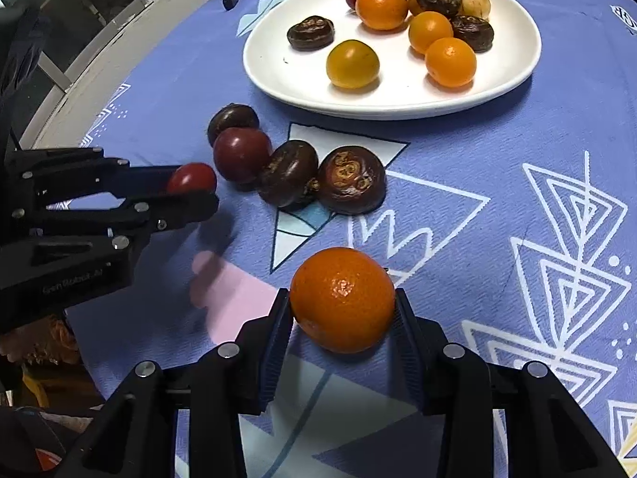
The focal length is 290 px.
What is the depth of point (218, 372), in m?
0.064
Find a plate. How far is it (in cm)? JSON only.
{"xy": [292, 75], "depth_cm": 21.6}
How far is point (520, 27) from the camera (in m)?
0.167
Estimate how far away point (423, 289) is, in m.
0.140
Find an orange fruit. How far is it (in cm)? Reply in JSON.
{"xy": [341, 296], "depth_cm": 9.8}
